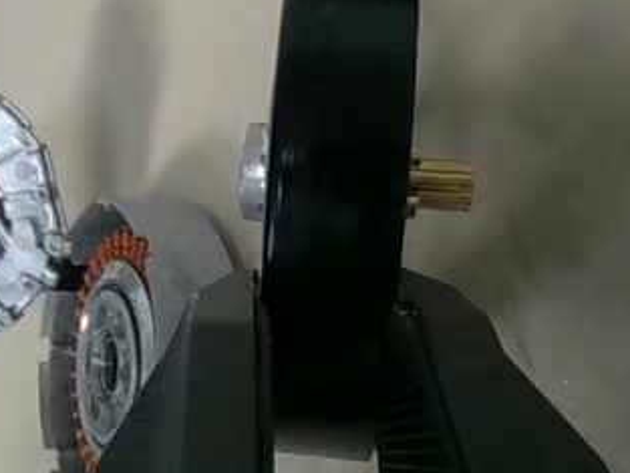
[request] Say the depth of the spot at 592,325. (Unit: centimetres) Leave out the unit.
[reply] 12.1
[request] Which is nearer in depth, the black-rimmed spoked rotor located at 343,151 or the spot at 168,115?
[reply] black-rimmed spoked rotor located at 343,151
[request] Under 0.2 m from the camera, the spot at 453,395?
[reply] Yes.
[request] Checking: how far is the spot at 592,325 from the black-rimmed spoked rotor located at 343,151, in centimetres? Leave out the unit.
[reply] 5.8
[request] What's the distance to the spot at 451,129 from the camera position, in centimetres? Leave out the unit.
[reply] 14.4
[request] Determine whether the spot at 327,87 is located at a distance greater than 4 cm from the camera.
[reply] Yes.
